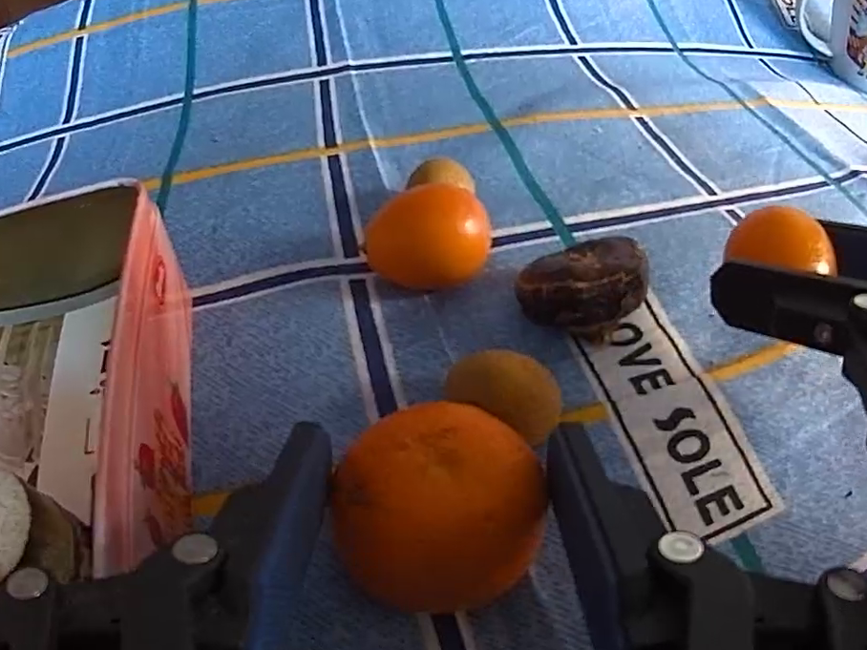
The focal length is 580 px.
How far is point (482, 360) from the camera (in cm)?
14.5
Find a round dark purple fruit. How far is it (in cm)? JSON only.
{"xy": [584, 288], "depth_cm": 15.8}
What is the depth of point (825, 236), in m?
0.14
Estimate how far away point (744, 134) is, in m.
0.27
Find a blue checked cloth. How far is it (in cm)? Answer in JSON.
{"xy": [271, 91], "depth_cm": 29.5}
